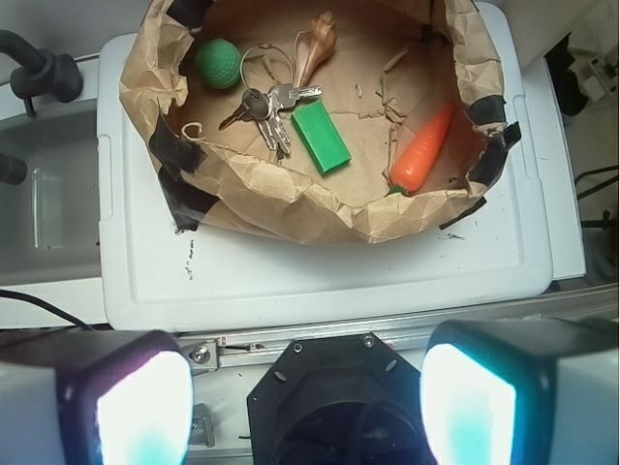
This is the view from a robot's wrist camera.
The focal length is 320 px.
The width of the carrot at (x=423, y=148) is 2 cm.
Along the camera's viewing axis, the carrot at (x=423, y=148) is 27 cm out.
